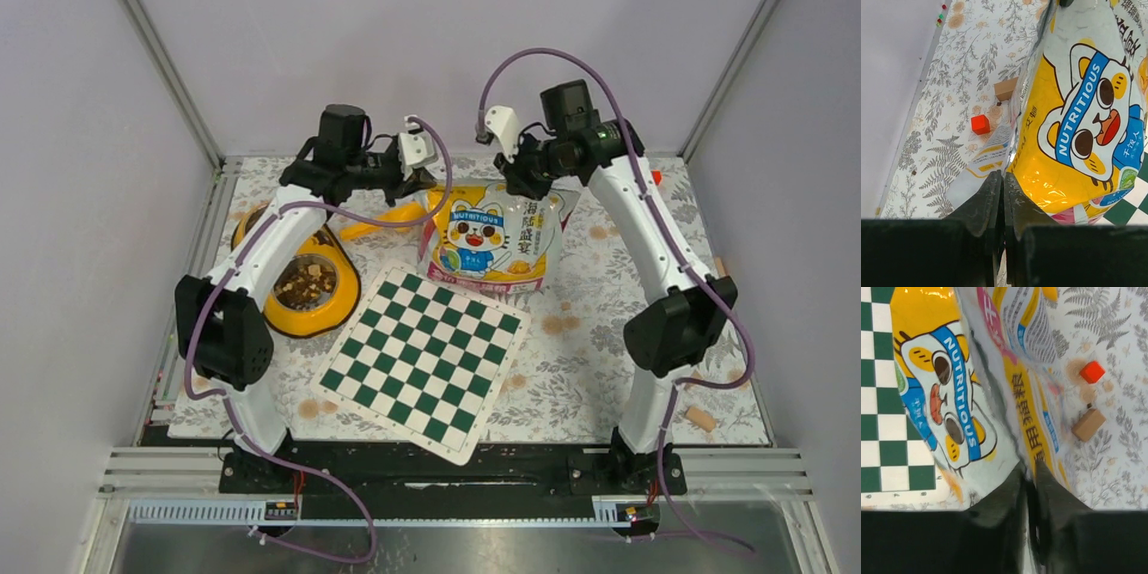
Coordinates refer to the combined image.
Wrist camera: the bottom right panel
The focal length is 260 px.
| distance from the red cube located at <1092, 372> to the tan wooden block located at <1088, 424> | 0.08 meters. |
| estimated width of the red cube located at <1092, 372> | 0.03 meters. |
